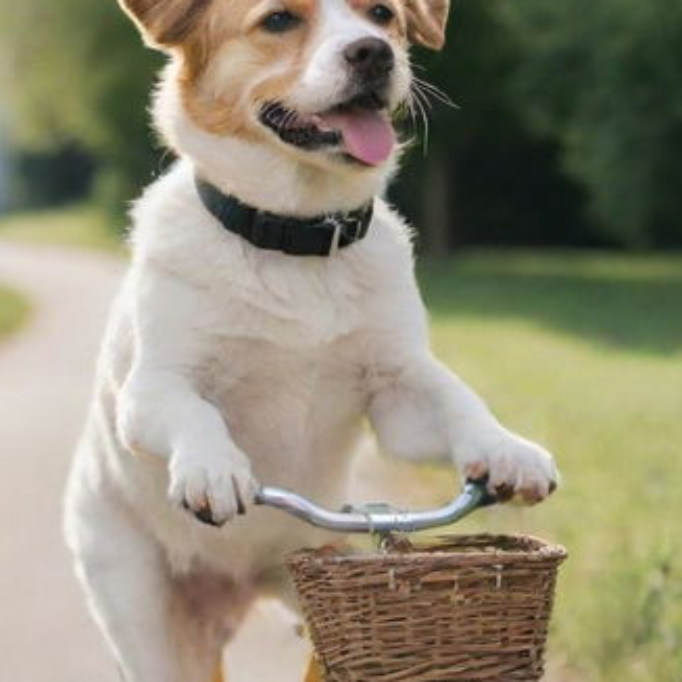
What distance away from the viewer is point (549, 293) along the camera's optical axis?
81.7 feet

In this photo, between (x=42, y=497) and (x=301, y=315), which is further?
(x=42, y=497)

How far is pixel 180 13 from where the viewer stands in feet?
11.5

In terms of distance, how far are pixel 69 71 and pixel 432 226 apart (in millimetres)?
8301

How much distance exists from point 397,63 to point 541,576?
110 centimetres

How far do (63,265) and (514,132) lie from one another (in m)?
8.67

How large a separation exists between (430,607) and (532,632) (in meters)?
0.17

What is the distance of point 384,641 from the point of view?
2670 millimetres

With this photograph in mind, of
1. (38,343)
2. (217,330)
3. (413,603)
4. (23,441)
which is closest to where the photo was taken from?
(413,603)

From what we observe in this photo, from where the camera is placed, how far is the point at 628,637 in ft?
19.9

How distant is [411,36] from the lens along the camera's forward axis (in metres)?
3.86

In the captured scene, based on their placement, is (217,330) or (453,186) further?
(453,186)

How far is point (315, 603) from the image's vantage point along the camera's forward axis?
2.69m

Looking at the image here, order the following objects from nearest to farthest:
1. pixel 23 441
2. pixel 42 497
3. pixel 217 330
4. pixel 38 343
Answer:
1. pixel 217 330
2. pixel 42 497
3. pixel 23 441
4. pixel 38 343

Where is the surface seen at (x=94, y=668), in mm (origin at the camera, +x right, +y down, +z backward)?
(-857, 1142, -6280)

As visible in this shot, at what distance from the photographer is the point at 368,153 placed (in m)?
3.30

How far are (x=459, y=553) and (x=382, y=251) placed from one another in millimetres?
872

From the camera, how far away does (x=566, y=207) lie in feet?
130

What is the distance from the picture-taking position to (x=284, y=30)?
3419mm

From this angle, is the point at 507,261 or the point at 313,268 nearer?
the point at 313,268

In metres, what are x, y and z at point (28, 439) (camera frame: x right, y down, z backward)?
(-1.99, 0.62, -11.46)

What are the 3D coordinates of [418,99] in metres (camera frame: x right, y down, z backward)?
(0.16, -0.50, -3.80)

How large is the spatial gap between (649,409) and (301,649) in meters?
5.31
